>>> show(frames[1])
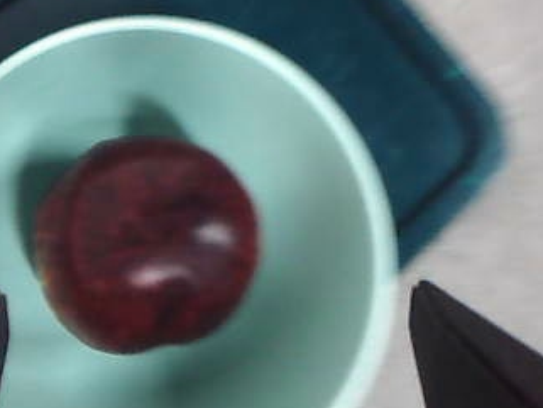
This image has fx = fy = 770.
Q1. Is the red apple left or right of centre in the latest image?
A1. left

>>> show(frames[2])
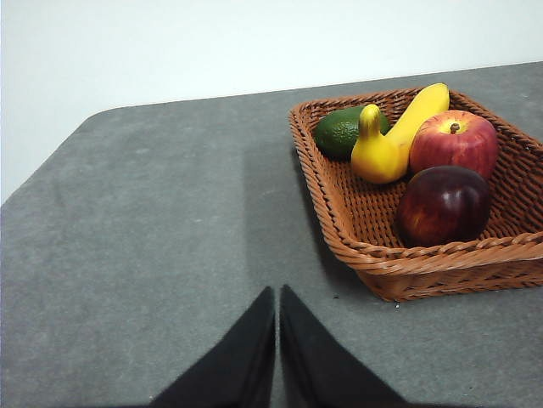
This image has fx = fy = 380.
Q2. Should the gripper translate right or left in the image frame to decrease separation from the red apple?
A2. right

